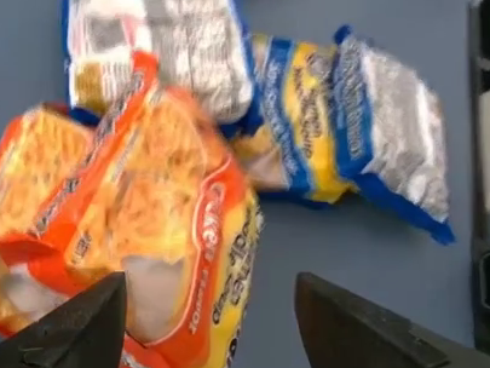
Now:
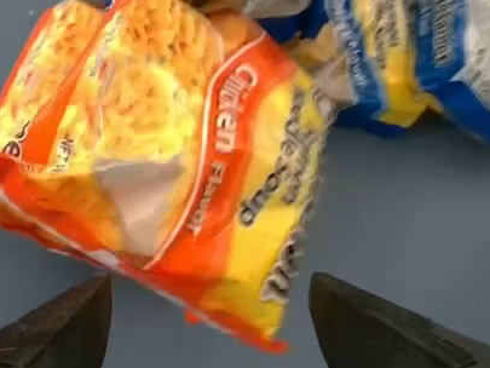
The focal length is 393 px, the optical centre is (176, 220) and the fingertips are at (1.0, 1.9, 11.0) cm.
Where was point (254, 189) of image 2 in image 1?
[219, 293]
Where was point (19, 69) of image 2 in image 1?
out of view
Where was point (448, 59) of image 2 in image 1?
[360, 153]
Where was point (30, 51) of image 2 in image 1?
[1, 161]
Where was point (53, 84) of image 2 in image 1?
[24, 193]
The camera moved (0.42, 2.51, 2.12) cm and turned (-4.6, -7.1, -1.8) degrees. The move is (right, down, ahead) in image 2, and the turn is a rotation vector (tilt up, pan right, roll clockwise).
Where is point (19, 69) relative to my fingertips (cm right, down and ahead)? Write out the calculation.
Same point in image 1: out of view, so can't triangulate
Depth ≈ 15.0 cm
Right of the camera = (x − centre x) × depth ÷ focal length = (19 − 176) × 15.0 ÷ 393 = -6.0 cm
Down from the camera = (y − centre y) × depth ÷ focal length = (69 − 220) × 15.0 ÷ 393 = -5.8 cm
From the fingertips = (right, down, depth) − fingertips = (-6.0, -5.8, 15.0) − (1.0, 1.9, 11.0) = (-7.0, -7.7, 4.0) cm
Between the fingers? no
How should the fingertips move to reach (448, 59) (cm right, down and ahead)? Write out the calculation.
Same point in image 1: (360, 153)
Lens distortion: small
With the camera's turn undone = (360, 153) rotated by (4.6, 7.1, 1.8) degrees = (430, 121)
Parallax in y = 121 − 59 = 62 px
Pixels from centre = 121 − 220 = -99 px
Depth = (focal length × move down − pixels from centre × move ahead) ÷ parallax = (393 × 2.51 − (-99) × 2.12) ÷ 62 = (986.43 − (-209.88)) ÷ 62 = 1196.31 ÷ 62 = 19.3 cm
Right of the camera ≈ 13.5 cm
Down from the camera ≈ -8.0 cm
From the fingertips = (right, down, depth) − fingertips = (13.5, -8.0, 19.3) − (1.0, 1.9, 11.0) = (12.5, -9.9, 8.3) cm
Between the fingers? no
